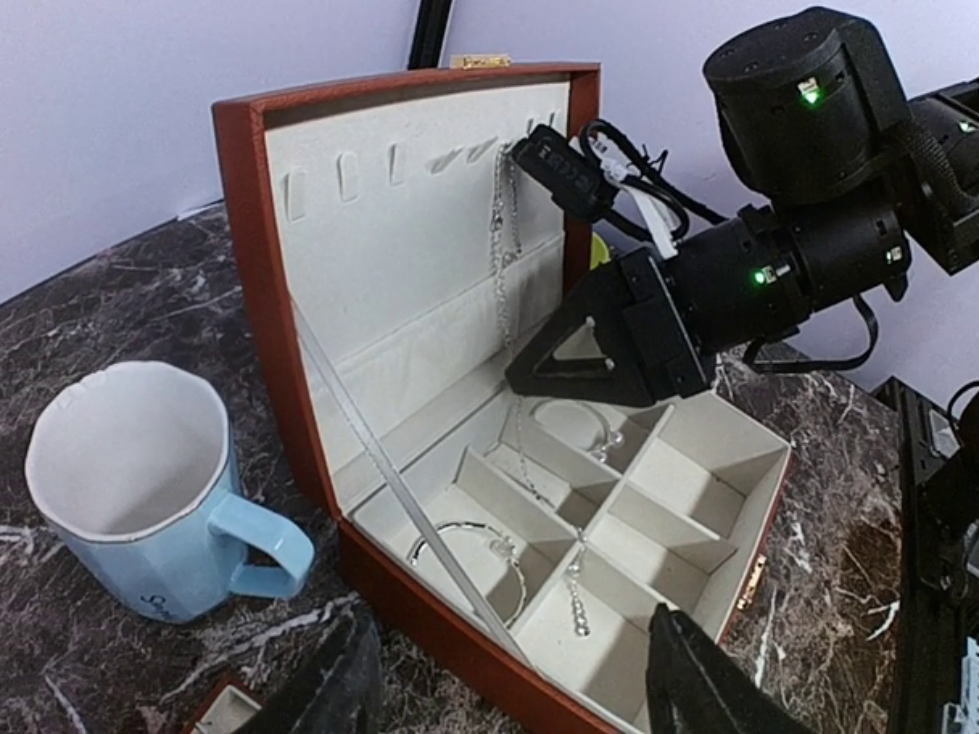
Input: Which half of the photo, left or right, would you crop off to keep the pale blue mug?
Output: Right
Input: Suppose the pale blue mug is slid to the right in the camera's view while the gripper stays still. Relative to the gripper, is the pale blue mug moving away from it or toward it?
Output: Toward it
